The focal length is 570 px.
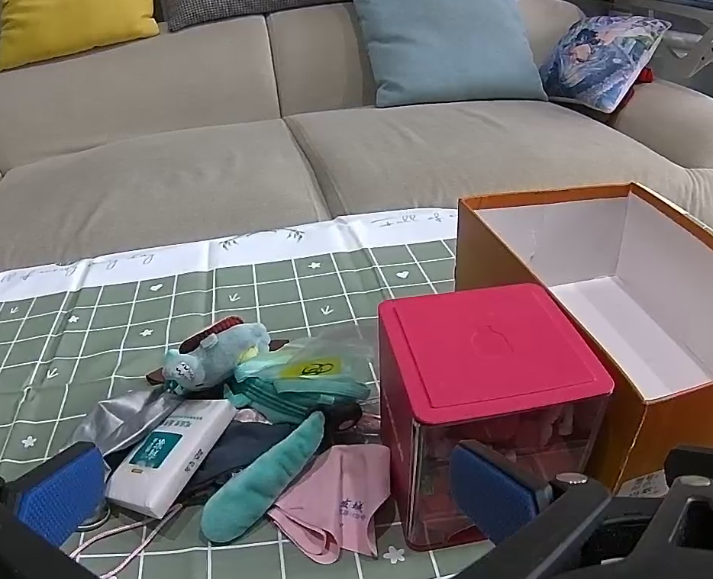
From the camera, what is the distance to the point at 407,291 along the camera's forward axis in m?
0.608

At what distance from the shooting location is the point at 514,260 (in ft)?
1.316

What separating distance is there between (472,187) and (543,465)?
0.603 meters

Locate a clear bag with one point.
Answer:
[316,370]

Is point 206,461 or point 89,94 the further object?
point 89,94

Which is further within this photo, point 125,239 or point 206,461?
point 125,239

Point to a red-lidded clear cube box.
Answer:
(492, 360)

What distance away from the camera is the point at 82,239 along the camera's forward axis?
0.766m

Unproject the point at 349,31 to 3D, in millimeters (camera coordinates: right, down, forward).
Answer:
(-3, -631, 1299)

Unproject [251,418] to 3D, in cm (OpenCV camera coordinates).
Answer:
(-7.5, 9.3, 39.9)

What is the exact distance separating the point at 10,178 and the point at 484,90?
110.5 centimetres

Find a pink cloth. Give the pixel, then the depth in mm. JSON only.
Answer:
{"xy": [340, 508], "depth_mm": 358}

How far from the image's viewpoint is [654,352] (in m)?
0.491

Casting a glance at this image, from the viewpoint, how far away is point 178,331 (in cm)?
55.8

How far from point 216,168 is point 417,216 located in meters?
0.383

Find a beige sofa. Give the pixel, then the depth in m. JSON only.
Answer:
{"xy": [198, 160], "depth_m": 0.984}

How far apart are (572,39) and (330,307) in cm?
111.9

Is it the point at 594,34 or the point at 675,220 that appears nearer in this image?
the point at 675,220

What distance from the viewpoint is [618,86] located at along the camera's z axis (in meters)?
1.148

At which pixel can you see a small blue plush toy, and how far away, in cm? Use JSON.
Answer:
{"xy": [217, 356], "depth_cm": 39.1}

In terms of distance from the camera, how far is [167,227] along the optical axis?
77.8 centimetres

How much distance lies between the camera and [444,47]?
122.6 centimetres

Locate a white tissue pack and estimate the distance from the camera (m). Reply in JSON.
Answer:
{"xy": [172, 459], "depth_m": 0.357}
